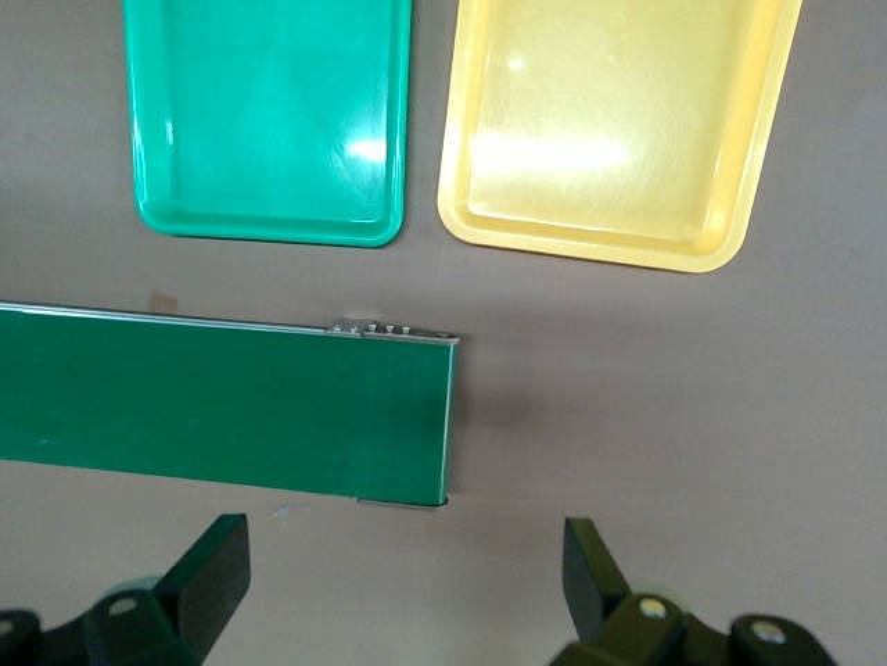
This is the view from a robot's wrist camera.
<question>The yellow tray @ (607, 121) is how far from the camera?
(a) 7.8 inches
(b) 18.4 inches
(c) 12.0 inches</question>
<answer>b</answer>
<question>In image space from the wrist cam, does the gripper go up or down toward the yellow tray?
(a) down
(b) up</question>
<answer>b</answer>
<question>Which direction and how far sideways to align the fingertips with the yellow tray?
(a) 6.1 inches to the right
(b) 6.1 inches to the left</question>
<answer>a</answer>
